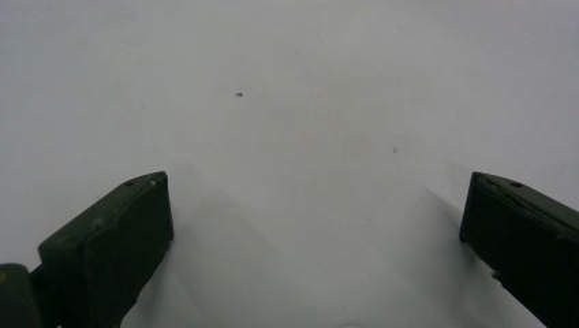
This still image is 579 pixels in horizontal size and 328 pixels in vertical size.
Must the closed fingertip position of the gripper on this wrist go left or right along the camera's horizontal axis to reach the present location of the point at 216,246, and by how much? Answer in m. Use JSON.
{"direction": "left", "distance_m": 0.032}

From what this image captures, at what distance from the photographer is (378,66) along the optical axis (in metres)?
0.13

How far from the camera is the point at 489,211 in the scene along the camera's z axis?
0.07 meters

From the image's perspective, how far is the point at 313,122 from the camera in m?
0.12

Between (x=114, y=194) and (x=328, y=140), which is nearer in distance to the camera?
(x=114, y=194)

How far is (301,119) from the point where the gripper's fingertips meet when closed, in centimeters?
2.5

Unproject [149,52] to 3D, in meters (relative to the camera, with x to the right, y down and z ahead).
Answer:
(-0.064, -0.051, 0.135)

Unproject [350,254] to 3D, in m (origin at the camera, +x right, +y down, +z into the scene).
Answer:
(0.019, 0.029, 0.094)

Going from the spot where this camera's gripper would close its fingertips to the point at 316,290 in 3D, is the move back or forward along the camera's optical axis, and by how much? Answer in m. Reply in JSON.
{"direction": "back", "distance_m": 0.023}

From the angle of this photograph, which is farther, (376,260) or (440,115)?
(440,115)

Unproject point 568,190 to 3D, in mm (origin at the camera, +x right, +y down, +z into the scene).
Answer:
(97, 9, 103)

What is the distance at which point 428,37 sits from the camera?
0.14 m

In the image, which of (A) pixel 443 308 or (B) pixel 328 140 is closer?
(A) pixel 443 308

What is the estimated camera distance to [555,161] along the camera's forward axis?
10.8cm

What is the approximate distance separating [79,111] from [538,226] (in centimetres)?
15.3

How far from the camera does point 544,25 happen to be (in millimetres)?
140

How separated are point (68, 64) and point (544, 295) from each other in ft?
0.60

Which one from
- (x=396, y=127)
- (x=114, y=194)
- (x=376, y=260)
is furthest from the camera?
(x=396, y=127)

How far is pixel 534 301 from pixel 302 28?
130 millimetres

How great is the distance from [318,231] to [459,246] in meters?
0.04

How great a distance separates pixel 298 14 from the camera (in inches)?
5.73

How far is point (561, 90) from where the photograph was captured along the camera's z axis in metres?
0.12

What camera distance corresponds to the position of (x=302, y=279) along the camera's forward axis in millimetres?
91

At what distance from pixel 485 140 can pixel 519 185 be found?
4.5 centimetres

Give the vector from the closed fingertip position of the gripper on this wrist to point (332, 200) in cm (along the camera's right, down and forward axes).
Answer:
(0.6, 0.6, -1.0)

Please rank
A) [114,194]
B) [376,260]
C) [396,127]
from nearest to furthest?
[114,194] < [376,260] < [396,127]

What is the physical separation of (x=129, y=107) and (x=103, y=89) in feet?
0.05
